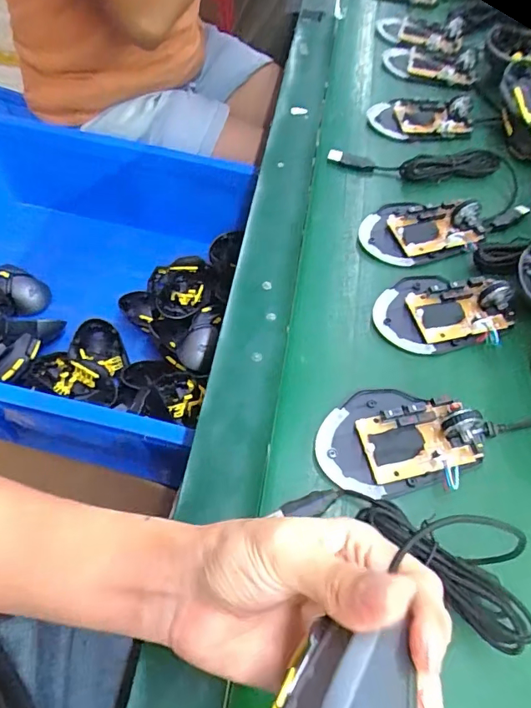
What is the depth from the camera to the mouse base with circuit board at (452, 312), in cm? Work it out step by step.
Edge pixels: (371, 318), (515, 318)
True size across the line of sight ~ 11.1 cm
Size in pixels = 515 - 371 = 144 px
Focal length ~ 480 px
Distance = focal length * true size / size in pixels = 480 * 11.1 / 144 = 37.0 cm
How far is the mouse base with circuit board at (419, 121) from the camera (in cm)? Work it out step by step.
Edge pixels: (366, 122), (470, 116)
True size across the line of sight ~ 11.0 cm
Size in pixels = sqrt((470 - 366)**2 + (122 - 116)**2) = 104 px
Distance = focal length * true size / size in pixels = 480 * 11.0 / 104 = 50.8 cm
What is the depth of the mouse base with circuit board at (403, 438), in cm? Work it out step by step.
Edge pixels: (318, 429), (483, 459)
True size across the line of sight ~ 11.0 cm
Size in pixels = sqrt((483 - 318)**2 + (459 - 429)**2) = 168 px
Distance = focal length * true size / size in pixels = 480 * 11.0 / 168 = 31.4 cm
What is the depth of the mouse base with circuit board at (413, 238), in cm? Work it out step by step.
Edge pixels: (357, 237), (485, 232)
True size across the line of sight ~ 11.2 cm
Size in pixels = sqrt((485 - 357)**2 + (237 - 232)**2) = 128 px
Distance = focal length * true size / size in pixels = 480 * 11.2 / 128 = 42.0 cm
